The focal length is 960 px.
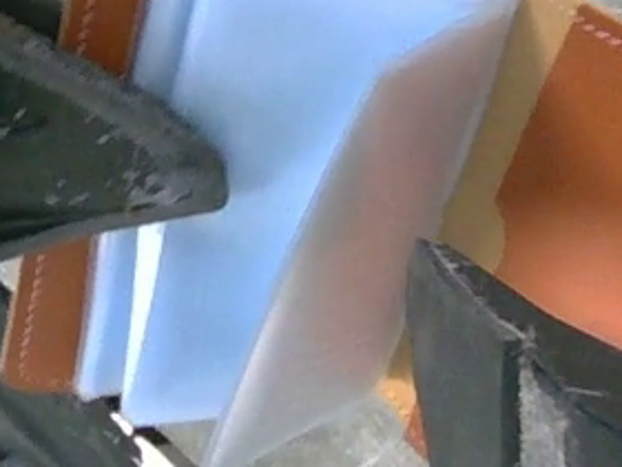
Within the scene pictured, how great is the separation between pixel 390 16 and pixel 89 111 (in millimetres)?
51

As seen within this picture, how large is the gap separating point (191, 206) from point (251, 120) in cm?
1.7

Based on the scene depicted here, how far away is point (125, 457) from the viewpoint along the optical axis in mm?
349

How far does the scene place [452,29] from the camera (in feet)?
0.52

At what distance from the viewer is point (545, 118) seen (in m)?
0.17

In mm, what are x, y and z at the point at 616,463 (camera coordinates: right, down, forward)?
(21, 16, 69)

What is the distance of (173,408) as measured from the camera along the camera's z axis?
0.581 feet

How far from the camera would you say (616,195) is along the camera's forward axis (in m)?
0.17

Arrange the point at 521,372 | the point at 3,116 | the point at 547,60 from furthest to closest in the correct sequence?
the point at 547,60 > the point at 3,116 > the point at 521,372

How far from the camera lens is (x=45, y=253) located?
0.543ft

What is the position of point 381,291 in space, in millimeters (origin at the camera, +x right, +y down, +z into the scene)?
(13, 10, 182)

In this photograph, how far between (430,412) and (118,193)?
0.205 feet

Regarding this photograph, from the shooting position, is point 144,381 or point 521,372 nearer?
point 521,372

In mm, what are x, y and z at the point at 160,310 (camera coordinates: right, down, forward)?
(-26, 13, 167)

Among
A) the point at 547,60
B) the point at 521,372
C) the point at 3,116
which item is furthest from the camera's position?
the point at 547,60

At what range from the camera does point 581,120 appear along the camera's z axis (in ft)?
0.55

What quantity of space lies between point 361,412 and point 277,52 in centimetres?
15.1

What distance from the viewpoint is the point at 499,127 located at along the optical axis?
17.6 centimetres

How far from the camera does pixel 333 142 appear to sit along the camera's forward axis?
161 millimetres

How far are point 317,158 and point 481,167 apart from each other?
35 millimetres

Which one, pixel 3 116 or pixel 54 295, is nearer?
pixel 3 116

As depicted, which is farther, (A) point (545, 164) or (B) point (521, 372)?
(A) point (545, 164)

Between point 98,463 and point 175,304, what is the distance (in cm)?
21.1
